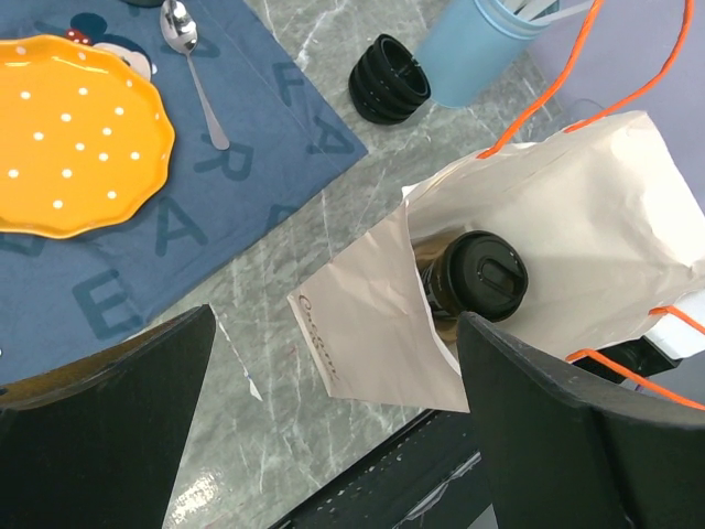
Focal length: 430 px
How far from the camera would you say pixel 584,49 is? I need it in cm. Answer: 64.8 centimeters
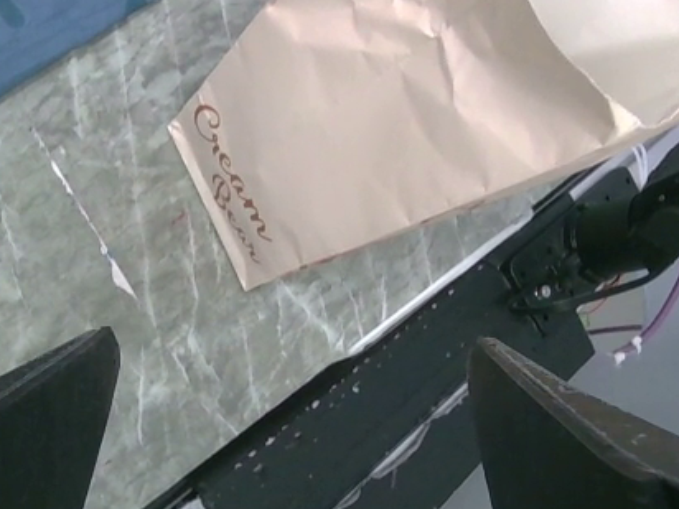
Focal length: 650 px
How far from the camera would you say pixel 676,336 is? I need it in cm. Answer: 62.7 centimeters
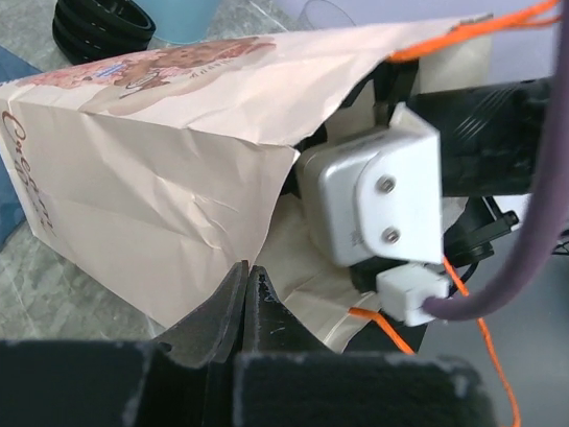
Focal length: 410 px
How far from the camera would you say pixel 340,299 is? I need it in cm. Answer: 21.3 centimeters
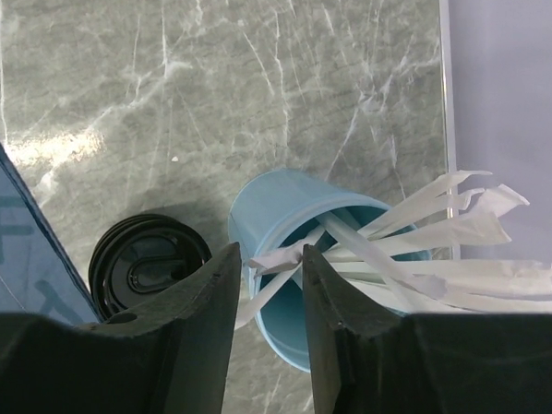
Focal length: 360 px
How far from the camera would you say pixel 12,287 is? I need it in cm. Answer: 30.3 centimeters
